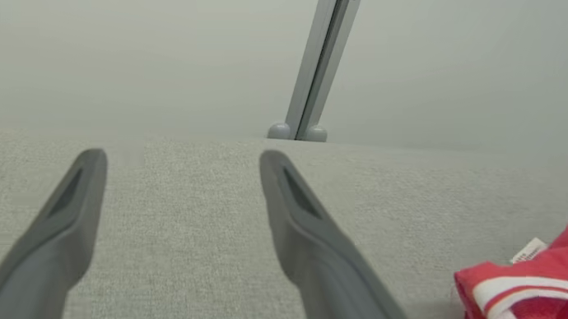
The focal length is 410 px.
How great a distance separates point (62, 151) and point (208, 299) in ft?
0.661

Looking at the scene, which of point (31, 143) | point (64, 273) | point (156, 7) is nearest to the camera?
point (64, 273)

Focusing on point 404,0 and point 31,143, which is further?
point 404,0

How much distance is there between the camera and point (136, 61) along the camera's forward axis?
2.034 ft

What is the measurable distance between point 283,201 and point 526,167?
0.507 m

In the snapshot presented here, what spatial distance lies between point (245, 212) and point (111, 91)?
1.460 feet

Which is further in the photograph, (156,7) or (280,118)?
(280,118)

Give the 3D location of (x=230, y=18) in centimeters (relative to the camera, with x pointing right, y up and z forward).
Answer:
(-8.3, 22.2, 62.3)

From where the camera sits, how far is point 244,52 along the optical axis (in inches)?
25.95

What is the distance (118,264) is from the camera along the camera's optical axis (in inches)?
9.27

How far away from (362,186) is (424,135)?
20.20 inches

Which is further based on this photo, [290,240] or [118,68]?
[118,68]

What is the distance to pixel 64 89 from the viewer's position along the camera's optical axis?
61.3cm

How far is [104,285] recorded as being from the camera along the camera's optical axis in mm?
220

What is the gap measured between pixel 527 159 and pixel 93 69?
2.015 feet

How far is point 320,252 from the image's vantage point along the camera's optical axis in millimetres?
79

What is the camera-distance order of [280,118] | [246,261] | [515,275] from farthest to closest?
[280,118] > [246,261] > [515,275]

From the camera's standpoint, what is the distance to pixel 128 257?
242mm

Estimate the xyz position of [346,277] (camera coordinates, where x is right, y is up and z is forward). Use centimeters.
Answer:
(1.0, -2.0, 7.4)

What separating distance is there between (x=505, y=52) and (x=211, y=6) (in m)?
0.525

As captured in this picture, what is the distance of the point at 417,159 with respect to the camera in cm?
47.3

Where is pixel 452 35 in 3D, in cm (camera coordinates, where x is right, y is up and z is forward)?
(28.0, 21.1, 74.2)

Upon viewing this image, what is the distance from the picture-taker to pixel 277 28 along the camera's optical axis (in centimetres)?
65.2
